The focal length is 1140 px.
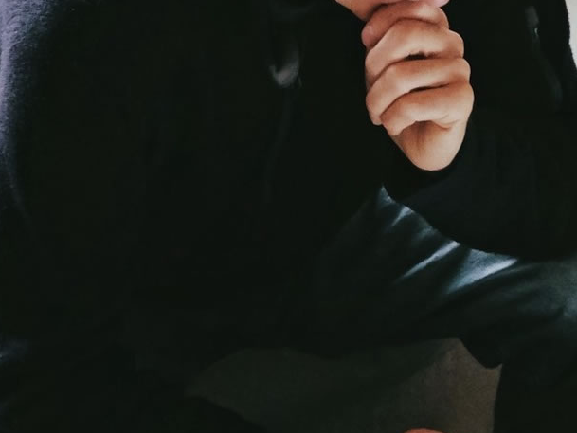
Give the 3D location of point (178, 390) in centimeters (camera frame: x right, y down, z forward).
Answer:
(-9, 15, 99)

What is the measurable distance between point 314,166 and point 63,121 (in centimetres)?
27

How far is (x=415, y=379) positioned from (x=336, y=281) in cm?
21

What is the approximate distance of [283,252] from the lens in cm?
115

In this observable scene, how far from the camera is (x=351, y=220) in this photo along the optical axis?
49.3 inches

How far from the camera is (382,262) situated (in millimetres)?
1233

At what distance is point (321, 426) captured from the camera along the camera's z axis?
131cm

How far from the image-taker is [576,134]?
117 centimetres

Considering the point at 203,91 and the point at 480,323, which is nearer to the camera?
the point at 203,91

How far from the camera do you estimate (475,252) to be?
3.95 ft

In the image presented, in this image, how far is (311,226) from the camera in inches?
45.1

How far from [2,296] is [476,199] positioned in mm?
450

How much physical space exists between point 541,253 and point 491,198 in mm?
93

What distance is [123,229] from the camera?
37.8 inches

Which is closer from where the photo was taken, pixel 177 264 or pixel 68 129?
pixel 68 129

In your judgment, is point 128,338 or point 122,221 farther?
point 128,338

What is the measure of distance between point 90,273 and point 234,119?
18cm

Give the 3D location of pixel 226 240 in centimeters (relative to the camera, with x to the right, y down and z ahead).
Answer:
(-6, 2, 109)

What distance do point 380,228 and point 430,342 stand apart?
6.7 inches

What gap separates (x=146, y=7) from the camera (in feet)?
3.02

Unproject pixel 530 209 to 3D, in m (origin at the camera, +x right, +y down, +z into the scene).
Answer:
(0.24, -0.01, 1.12)
